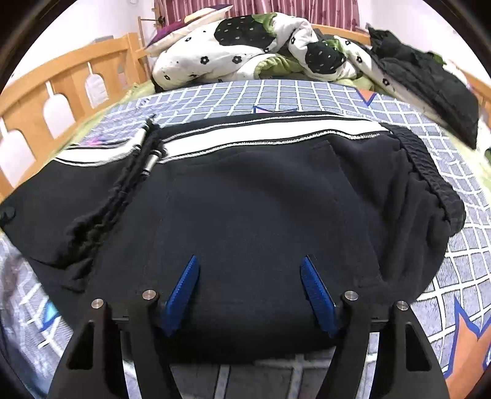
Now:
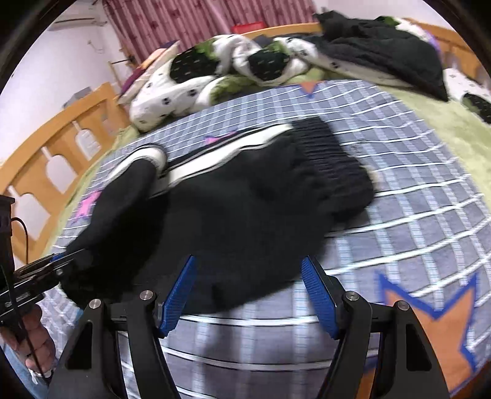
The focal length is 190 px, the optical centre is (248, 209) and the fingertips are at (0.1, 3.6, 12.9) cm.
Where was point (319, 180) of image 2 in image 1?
[441, 200]
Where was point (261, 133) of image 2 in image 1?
[348, 122]
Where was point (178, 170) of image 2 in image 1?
[228, 132]
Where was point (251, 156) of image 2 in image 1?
[338, 144]
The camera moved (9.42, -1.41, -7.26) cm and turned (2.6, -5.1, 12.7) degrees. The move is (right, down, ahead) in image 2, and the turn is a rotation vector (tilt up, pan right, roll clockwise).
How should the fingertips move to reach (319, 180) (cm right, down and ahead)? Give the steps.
Match in image 1: (441, 200)
Lens distortion: too large to triangulate
Depth: about 15.4 cm
Right of the camera: about 6.1 cm
Down from the camera: about -2.5 cm
Offset = (right, down, depth) - fingertips = (6.1, -2.5, 15.4) - (0.1, 3.6, 12.9) = (6.0, -6.1, 2.5) cm
Would closing now pinch that exact spot? no
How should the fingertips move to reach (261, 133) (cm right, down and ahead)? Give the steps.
Match in image 1: (348, 122)
Lens distortion: too large to triangulate
Depth: about 24.5 cm
Right of the camera: about 1.7 cm
Down from the camera: about -10.4 cm
Offset = (right, down, depth) - fingertips = (1.7, -10.4, 24.5) - (0.1, 3.6, 12.9) = (1.6, -14.0, 11.6) cm
Would closing now pinch that exact spot? no
